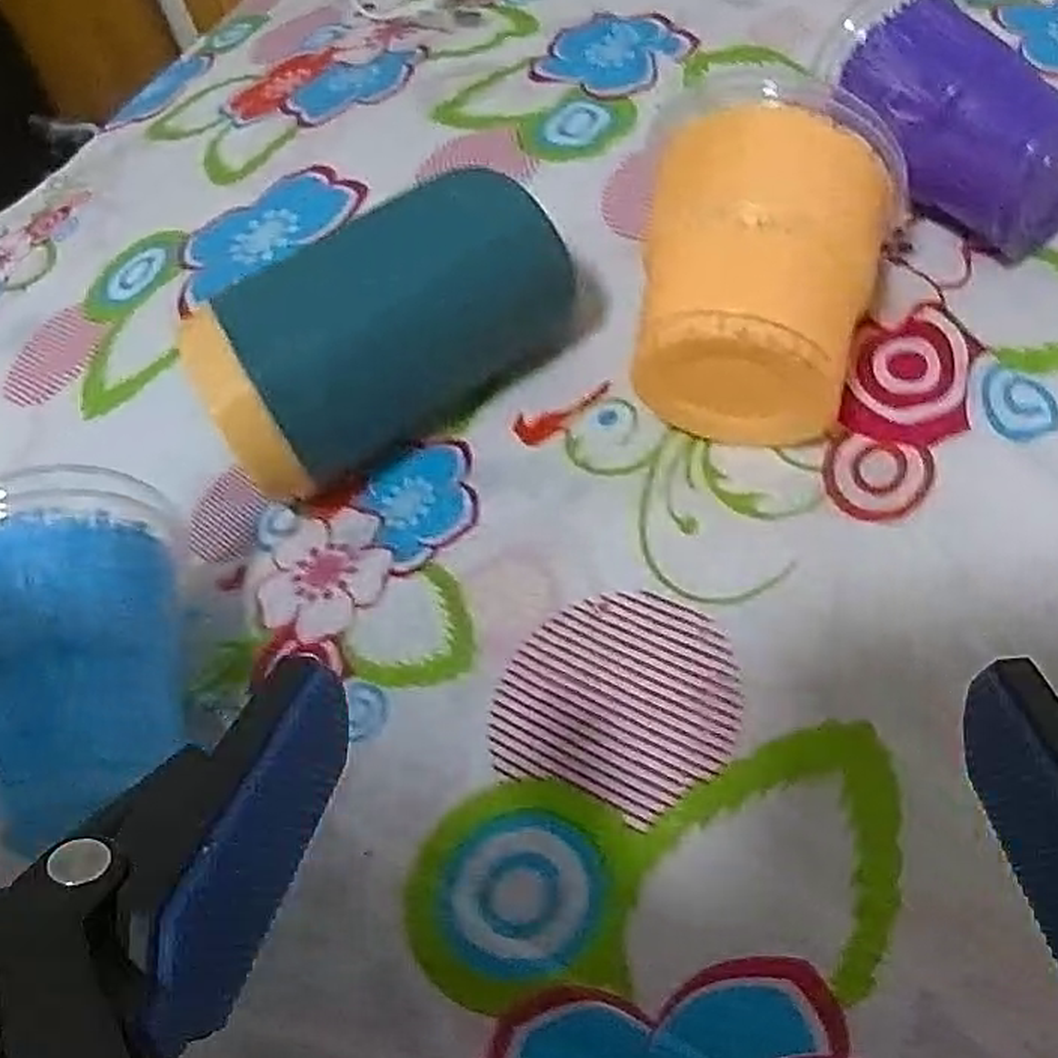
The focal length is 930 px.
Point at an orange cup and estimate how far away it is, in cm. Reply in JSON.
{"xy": [782, 179], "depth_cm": 22.3}
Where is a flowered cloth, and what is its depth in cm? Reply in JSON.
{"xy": [657, 986], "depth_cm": 16.5}
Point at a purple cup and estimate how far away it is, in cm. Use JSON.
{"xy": [1000, 152], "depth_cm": 25.0}
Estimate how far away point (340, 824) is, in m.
0.196
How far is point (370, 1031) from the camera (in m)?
0.163
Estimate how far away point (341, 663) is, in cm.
22.4
